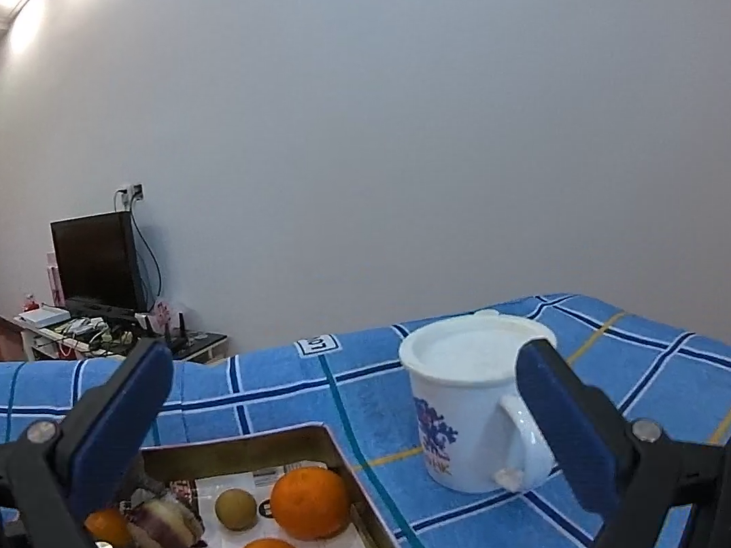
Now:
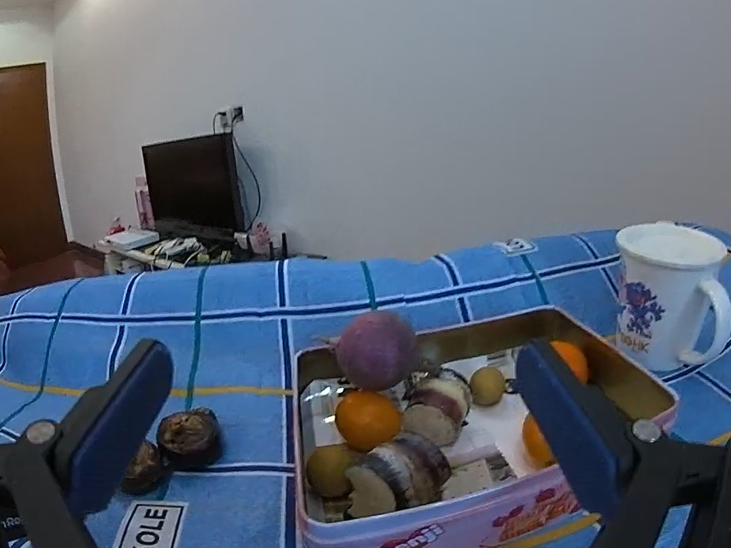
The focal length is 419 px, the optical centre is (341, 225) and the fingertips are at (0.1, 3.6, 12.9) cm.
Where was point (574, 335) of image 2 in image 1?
[336, 459]
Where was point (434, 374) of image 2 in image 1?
[158, 495]
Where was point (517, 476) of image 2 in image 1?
out of view
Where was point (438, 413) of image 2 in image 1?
[147, 536]
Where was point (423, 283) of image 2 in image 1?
[203, 389]
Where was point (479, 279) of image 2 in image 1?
[262, 386]
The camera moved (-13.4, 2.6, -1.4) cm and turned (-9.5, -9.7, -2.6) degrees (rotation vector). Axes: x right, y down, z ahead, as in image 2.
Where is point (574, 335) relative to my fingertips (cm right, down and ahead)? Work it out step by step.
In image 1: (336, 459)
Lens distortion: too large to triangulate
Depth ≈ 25.7 cm
Right of the camera ≈ 16.6 cm
Down from the camera ≈ 7.9 cm
Offset = (right, down, depth) − fingertips = (16.6, 7.9, 25.7) − (0.1, 3.6, 12.9) = (16.5, 4.3, 12.8) cm
Between the fingers? no
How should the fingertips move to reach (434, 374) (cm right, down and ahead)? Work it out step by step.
In image 1: (158, 495)
Lens distortion: too large to triangulate
Depth ≈ 23.8 cm
Right of the camera ≈ 5.6 cm
Down from the camera ≈ 9.1 cm
Offset = (right, down, depth) − fingertips = (5.6, 9.1, 23.8) − (0.1, 3.6, 12.9) = (5.5, 5.5, 10.9) cm
Between the fingers? no
